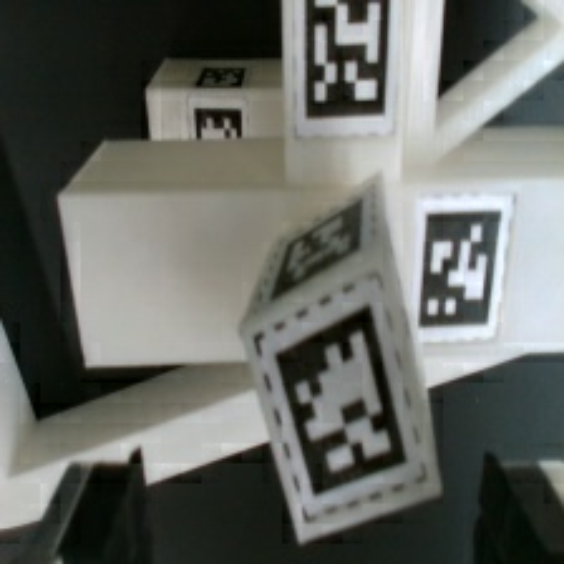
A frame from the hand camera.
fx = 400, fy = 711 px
Along the depth axis, point (187,114) lies beyond point (137,331) by 6.1 centimetres.
Along the depth axis, point (84,421) lies beyond point (215,280) by 10.8 centimetres.
Point (167,250) appears at a camera distance of 11.5 centimetres.
The camera sees point (210,227) at a depth of 11.4 centimetres.
The straight-line distance between point (215,280) and point (187,114) is 8.2 centimetres.
The z-distance from the camera to point (396,66) is 10.4 centimetres.
